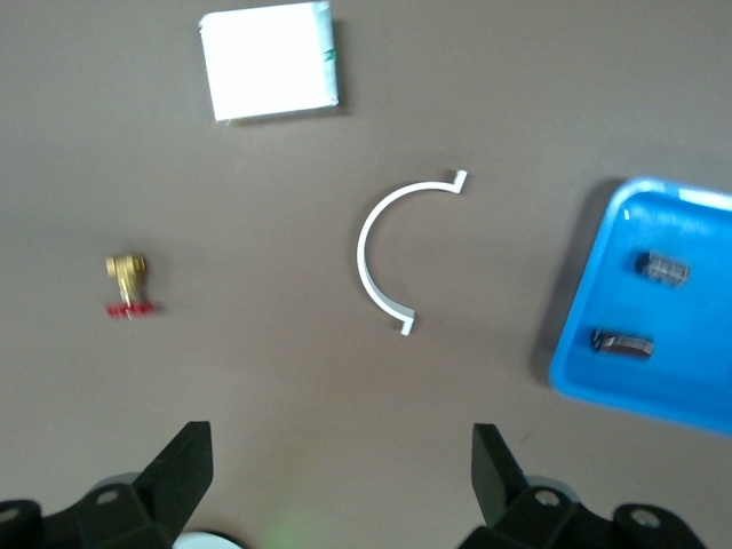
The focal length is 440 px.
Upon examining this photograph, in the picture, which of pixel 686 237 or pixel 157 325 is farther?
pixel 157 325

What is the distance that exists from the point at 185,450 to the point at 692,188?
22.79 inches

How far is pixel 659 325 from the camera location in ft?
1.753

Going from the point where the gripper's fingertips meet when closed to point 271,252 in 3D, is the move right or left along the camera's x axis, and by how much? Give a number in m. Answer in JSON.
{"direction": "left", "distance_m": 0.108}

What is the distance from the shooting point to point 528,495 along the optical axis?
0.348ft

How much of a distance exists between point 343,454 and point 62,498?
0.421 m

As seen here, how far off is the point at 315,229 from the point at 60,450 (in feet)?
1.596

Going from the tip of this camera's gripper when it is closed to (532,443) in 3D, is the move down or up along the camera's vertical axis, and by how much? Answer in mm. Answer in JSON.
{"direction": "down", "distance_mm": 154}

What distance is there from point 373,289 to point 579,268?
246mm

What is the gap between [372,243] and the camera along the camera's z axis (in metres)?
0.528

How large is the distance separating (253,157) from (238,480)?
0.440 m

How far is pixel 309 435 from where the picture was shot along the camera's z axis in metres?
0.594

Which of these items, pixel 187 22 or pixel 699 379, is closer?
pixel 187 22

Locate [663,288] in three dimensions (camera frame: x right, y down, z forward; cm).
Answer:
(35.1, 1.1, 52.4)

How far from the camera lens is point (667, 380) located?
548 millimetres

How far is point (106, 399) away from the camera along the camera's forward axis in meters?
0.596

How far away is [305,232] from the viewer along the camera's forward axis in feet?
1.735

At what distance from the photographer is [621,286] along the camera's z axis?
52.6 cm

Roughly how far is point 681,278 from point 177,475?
54.9 cm

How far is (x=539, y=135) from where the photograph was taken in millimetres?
492

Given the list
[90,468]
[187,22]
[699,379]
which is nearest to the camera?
[187,22]

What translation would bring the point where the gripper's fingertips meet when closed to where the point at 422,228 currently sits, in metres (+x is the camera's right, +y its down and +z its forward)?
(0.072, -0.122, 0.357)

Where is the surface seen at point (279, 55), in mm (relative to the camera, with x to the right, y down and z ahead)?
(-92, -229, 450)

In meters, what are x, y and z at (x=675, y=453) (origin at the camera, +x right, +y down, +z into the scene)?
(0.402, 0.229, 0.577)

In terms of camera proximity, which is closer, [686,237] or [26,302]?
[686,237]

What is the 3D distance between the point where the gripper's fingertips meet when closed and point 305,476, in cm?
49.8

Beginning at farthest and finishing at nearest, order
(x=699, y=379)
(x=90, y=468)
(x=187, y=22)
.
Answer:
1. (x=90, y=468)
2. (x=699, y=379)
3. (x=187, y=22)
